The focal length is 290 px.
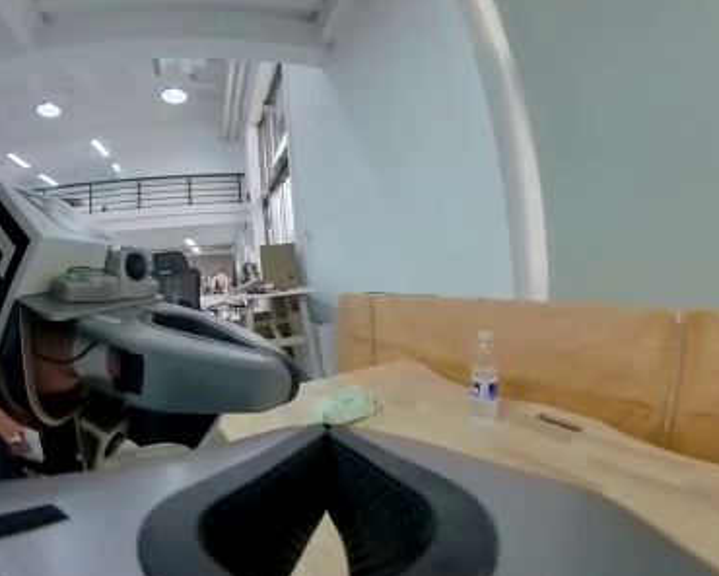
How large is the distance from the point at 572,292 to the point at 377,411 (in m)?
0.731

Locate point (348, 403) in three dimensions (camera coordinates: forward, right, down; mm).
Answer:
(752, -26, 308)

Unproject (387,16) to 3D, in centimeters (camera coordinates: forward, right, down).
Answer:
(120.8, 17.1, -141.1)

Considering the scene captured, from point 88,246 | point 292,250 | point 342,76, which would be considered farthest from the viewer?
point 292,250

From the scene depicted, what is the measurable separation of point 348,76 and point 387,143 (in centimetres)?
70.7

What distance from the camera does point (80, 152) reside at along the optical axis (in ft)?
14.574

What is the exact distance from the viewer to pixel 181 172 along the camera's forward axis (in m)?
5.490

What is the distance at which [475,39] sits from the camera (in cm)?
85.0

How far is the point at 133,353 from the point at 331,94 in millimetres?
2318

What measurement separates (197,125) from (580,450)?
7623 mm

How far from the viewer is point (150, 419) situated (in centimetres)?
14.1

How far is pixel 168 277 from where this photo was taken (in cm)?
215.9

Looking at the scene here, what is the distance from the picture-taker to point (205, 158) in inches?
223.28

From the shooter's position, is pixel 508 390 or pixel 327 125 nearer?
pixel 508 390

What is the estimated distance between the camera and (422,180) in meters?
1.205

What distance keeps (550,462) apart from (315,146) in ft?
8.121

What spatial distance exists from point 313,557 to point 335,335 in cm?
165.7

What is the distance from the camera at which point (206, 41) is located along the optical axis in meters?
1.453

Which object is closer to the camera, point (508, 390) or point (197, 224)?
point (508, 390)

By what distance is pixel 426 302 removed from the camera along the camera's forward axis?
46.45 inches

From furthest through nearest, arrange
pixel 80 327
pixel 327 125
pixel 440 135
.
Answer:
1. pixel 327 125
2. pixel 440 135
3. pixel 80 327

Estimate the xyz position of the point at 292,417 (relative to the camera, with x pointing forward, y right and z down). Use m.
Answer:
(0.802, -0.192, 0.379)

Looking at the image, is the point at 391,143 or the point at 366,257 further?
the point at 366,257
